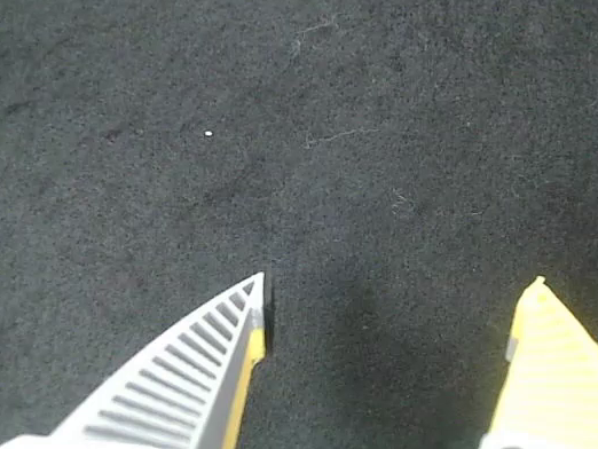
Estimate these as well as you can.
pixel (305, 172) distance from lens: 17 centimetres
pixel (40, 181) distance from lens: 16 centimetres
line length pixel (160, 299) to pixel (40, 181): 5 centimetres
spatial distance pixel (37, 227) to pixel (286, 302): 8 centimetres
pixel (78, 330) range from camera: 16 centimetres
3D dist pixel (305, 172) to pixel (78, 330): 8 centimetres
